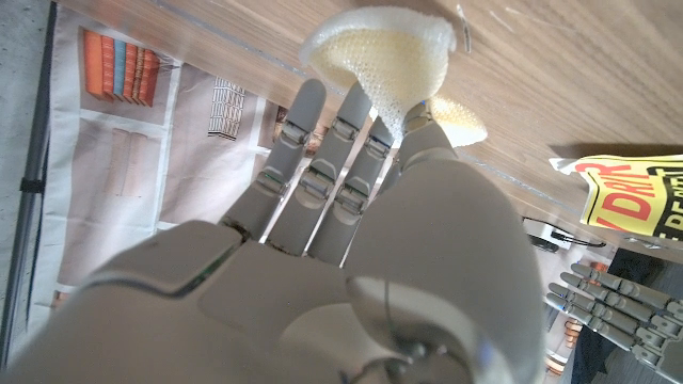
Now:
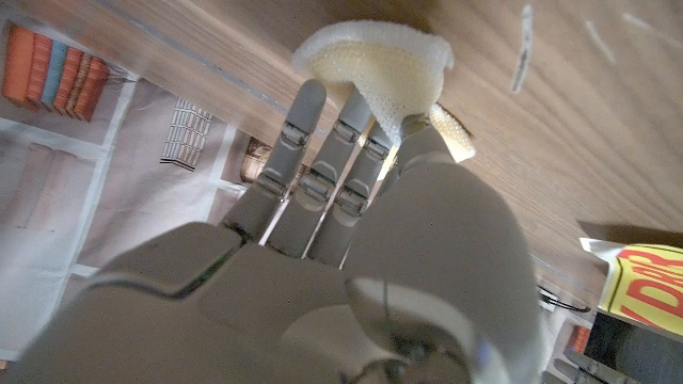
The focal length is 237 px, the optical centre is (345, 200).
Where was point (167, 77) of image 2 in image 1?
[216, 61]
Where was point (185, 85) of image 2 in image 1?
[230, 66]
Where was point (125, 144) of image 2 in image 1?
[180, 122]
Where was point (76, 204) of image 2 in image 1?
[152, 174]
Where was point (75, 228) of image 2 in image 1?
[154, 194]
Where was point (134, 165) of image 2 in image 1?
[189, 140]
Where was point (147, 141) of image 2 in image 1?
[196, 118]
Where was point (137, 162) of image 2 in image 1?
[191, 137]
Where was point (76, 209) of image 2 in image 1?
[153, 179]
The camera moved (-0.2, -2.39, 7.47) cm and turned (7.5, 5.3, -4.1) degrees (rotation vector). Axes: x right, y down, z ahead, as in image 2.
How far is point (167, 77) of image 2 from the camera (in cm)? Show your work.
Same point in image 1: (216, 61)
Lens distortion: small, but non-square pixels can throw off triangulation
Depth ≈ 27.2 cm
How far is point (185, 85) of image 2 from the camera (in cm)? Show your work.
Same point in image 1: (230, 66)
Lens distortion: small, but non-square pixels can throw off triangulation
Depth ≈ 27.0 cm
